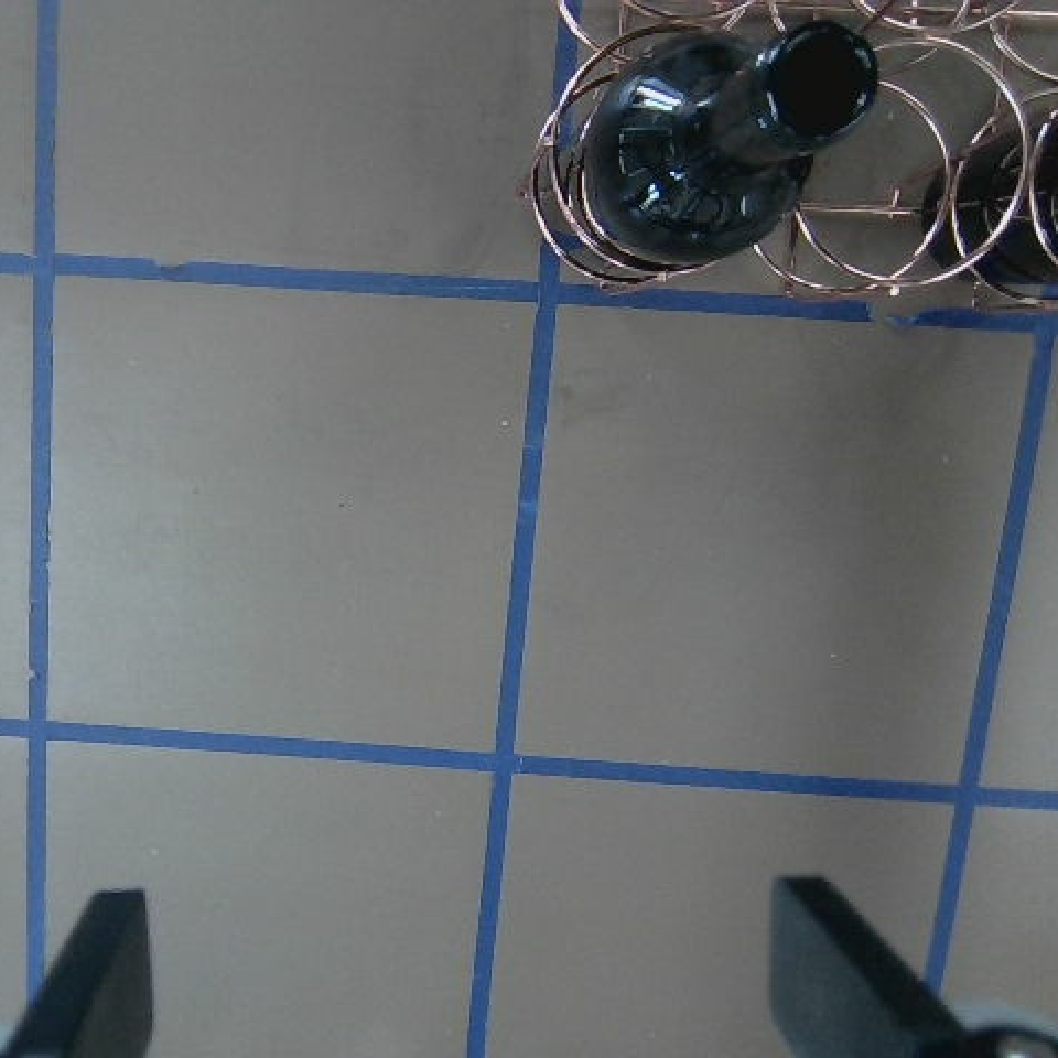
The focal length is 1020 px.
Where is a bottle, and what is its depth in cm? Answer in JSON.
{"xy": [704, 133], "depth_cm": 28.1}
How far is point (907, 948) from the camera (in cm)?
54.1
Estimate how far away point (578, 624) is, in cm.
51.7
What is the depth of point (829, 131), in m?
0.23
